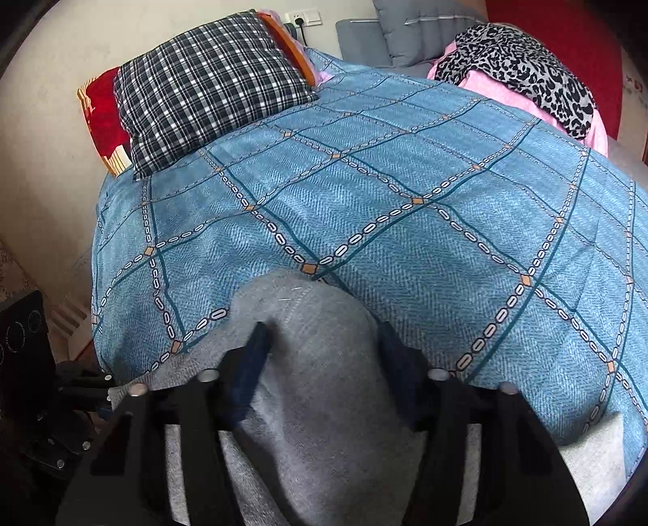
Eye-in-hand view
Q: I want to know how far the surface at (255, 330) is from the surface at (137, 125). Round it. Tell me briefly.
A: ~22 in
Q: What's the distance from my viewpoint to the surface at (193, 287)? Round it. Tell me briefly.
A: About 8 in.
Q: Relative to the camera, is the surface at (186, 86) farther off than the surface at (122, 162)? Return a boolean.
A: False
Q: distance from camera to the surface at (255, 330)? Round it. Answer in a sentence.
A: It's about 4 in away.
